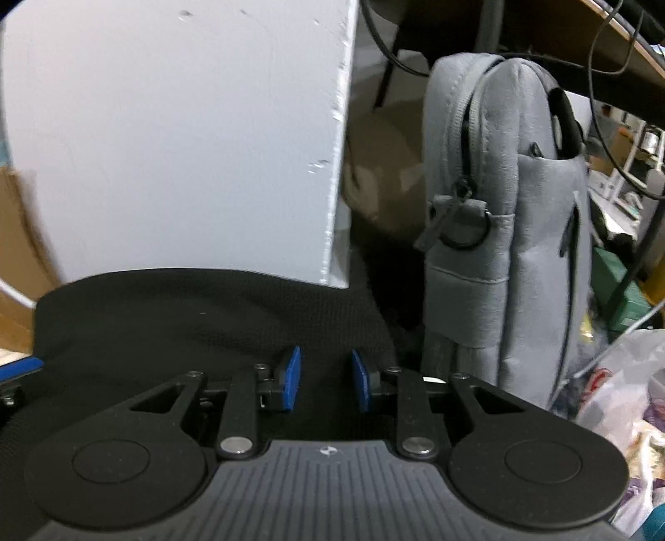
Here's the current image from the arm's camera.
Input: Estimate depth: the white wall panel seen at <187, 137>. Report lengths in centimetres. No need to be exact. Leave out the unit.
Output: 11
Input: Please tell me the depth of the spot at <328, 326> as seen from the camera. Report lengths in centimetres. No need to be exact. Leave out the unit.
Output: 14
Input: Can you tell if the spot at <144, 410> is closer to the camera than the grey bag seen at <511, 233>? Yes or no?
Output: yes
